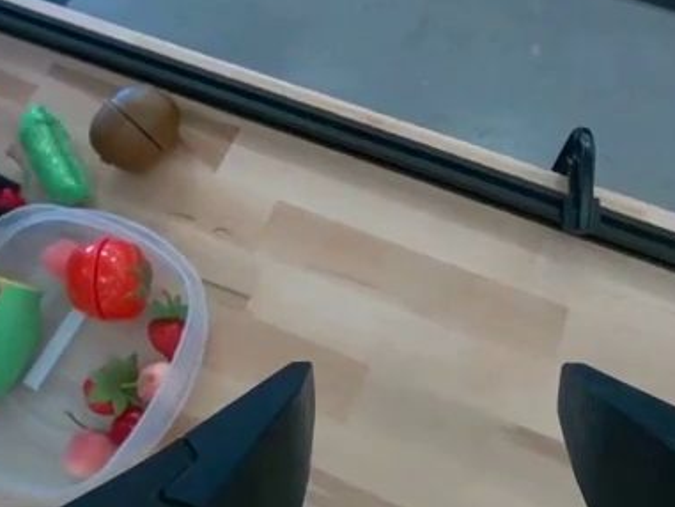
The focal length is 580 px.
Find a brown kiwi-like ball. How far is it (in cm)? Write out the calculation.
Location: (135, 130)
Endpoints: (104, 160), (167, 96)
Apparent span = √((167 − 104)² + (160 − 96)²) = 90 px
Real span ≈ 6.4 cm
Distance = focal length × real span ÷ apparent span = 580 × 6.4 ÷ 90 = 41.2 cm
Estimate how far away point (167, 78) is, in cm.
44.1
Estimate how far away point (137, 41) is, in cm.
45.6
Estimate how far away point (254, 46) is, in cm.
143.7
